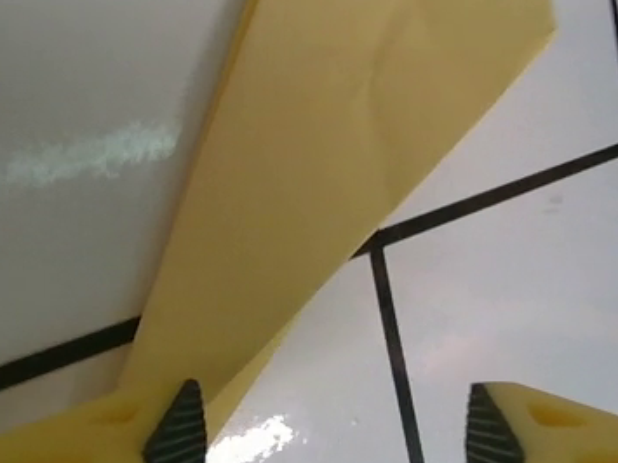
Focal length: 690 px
Which one's nearer, pixel 181,434 or the paper plane at pixel 382,56?
1) pixel 181,434 2) the paper plane at pixel 382,56
-> 1
Please report the distance between the lens and pixel 30,148.
1) 17.8 centimetres 2) 10.9 centimetres
-> 2
Find the distance between pixel 33,178 and the camera.
1) 11.0 centimetres 2) 18.7 centimetres
-> 1
Which one is more in the foreground, pixel 169,237 or pixel 390,6?
1) pixel 169,237 2) pixel 390,6
-> 1
From pixel 30,148, how far is pixel 33,178?
-> 0.5 centimetres.
Say the depth of pixel 274,401.
1) 47.0 centimetres 2) 87.1 centimetres 3) 25.4 centimetres 4) 13.7 centimetres
-> 4
So how far away from us is pixel 248,329 in this picture?
1) 7.7 centimetres 2) 4.5 centimetres 3) 2.6 centimetres 4) 13.2 centimetres
-> 4
Distance from pixel 169,237 to the paper plane at pixel 382,56?
1) 10.2 centimetres 2) 5.9 centimetres
-> 2
